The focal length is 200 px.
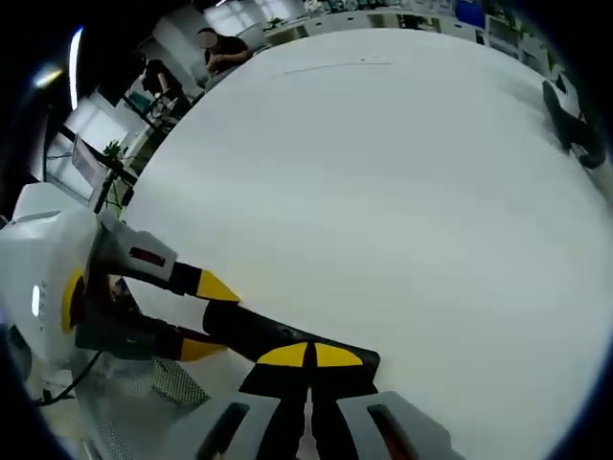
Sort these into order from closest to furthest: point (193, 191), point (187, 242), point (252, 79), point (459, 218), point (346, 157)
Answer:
point (459, 218)
point (346, 157)
point (187, 242)
point (193, 191)
point (252, 79)

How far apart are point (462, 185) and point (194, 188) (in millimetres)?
346

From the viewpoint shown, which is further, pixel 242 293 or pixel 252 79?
pixel 252 79

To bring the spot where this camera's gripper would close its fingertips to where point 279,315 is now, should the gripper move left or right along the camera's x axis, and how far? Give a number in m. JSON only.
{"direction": "left", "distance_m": 0.035}

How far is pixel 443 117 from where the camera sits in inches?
6.38

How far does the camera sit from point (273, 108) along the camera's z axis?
11.06 inches

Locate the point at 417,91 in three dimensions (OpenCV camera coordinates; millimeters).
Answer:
(153, -219, 190)

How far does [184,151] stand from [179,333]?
0.42m

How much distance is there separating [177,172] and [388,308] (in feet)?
1.41

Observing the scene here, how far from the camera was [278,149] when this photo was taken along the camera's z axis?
0.23 meters

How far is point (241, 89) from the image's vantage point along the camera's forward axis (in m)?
0.41

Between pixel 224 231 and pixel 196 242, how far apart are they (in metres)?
0.05

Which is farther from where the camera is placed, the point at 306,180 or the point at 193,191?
the point at 193,191

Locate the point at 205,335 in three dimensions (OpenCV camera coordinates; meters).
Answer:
(-0.090, 0.078, 0.148)

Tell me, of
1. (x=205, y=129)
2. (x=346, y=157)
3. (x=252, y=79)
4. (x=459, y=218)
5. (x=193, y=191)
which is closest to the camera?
(x=459, y=218)

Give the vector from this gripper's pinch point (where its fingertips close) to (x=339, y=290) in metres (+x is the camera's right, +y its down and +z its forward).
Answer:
(0.012, -0.023, 0.017)

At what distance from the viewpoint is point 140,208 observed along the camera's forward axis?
0.37m

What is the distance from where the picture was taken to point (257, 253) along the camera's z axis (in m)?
0.18

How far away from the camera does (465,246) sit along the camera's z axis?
12.0 cm

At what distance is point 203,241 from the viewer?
0.22 m

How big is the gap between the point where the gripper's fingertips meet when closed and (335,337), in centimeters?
1.4

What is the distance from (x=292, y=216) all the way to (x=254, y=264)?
0.06 meters

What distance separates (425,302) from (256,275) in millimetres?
140

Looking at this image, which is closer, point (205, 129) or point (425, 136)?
point (425, 136)

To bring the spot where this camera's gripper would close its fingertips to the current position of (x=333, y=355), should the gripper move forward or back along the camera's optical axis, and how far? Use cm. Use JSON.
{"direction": "back", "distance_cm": 3.8}

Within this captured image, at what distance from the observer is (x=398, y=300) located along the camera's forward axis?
127 mm

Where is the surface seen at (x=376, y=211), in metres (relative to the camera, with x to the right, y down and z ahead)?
(0.055, -0.029, 0.156)
